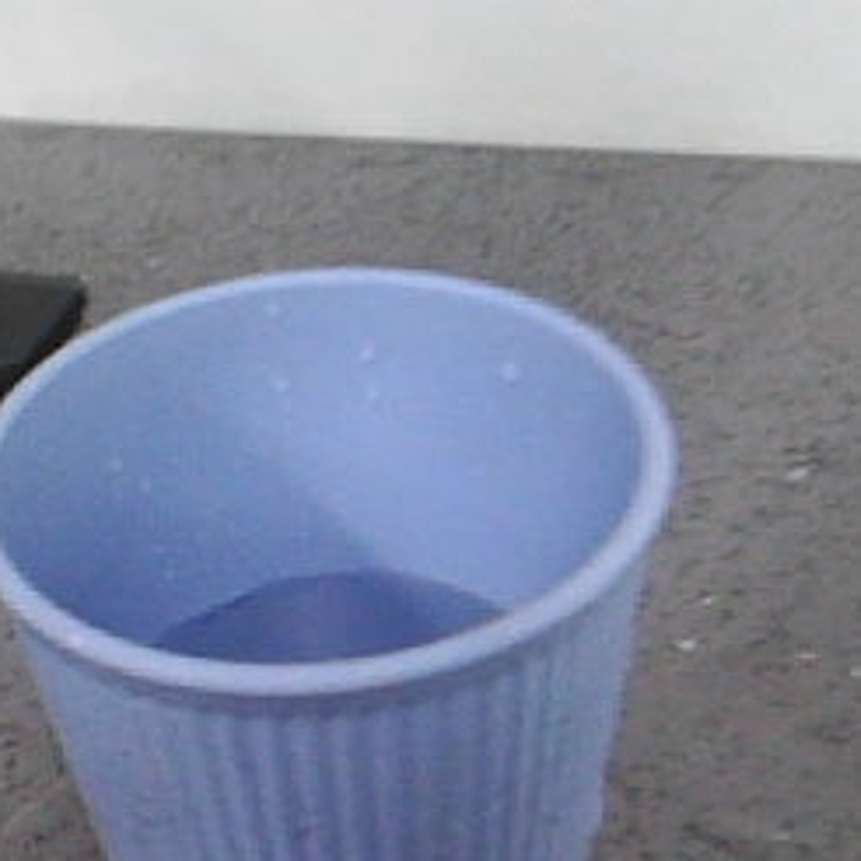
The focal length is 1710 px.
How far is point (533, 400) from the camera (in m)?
0.22
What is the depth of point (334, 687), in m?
0.17
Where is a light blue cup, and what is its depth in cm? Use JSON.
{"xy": [313, 530], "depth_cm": 24.1}
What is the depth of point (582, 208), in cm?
46.1
